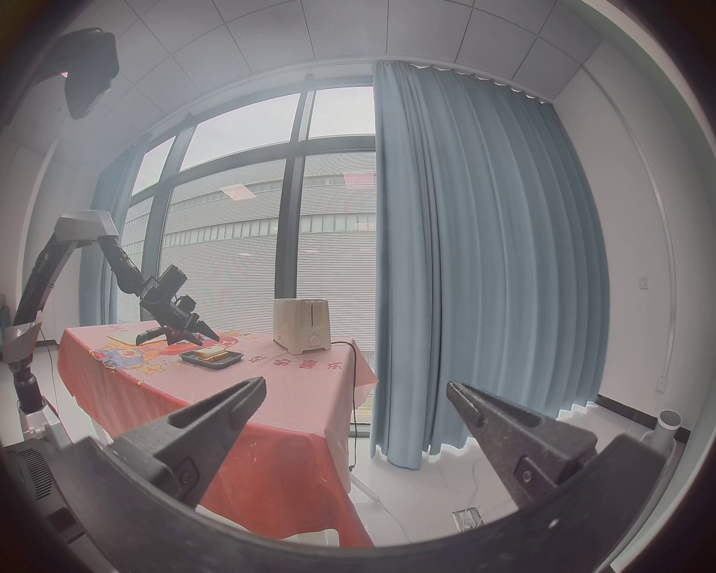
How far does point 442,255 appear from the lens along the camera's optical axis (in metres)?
0.912

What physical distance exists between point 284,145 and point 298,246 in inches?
31.15

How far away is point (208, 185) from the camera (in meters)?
1.287

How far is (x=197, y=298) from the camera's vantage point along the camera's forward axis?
4.116 feet

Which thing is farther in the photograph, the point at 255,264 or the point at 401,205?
the point at 255,264

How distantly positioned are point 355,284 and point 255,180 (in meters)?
1.072

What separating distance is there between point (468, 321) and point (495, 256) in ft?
1.277

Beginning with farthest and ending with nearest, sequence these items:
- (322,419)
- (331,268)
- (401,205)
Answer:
(331,268)
(401,205)
(322,419)

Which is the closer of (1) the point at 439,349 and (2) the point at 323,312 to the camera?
(2) the point at 323,312

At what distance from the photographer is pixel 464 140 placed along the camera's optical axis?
37.02 inches

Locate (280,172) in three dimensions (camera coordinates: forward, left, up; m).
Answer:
(1.221, 0.542, 0.825)

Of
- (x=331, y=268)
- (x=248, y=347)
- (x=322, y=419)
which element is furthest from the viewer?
(x=331, y=268)

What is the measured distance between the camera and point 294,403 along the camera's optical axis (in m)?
0.281

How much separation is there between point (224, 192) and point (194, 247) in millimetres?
504

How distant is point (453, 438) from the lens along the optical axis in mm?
898

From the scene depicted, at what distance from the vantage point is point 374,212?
3.735ft

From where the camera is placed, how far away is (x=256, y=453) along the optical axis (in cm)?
19.8

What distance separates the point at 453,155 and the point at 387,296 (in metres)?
0.929

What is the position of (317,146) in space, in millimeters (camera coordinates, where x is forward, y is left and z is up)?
(1177, 270, 988)

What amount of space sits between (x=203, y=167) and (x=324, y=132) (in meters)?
1.101

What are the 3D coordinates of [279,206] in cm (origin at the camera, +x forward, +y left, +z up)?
(121.1, 52.0, 54.6)

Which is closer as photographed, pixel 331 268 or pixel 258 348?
pixel 258 348

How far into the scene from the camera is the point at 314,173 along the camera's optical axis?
118.9 cm
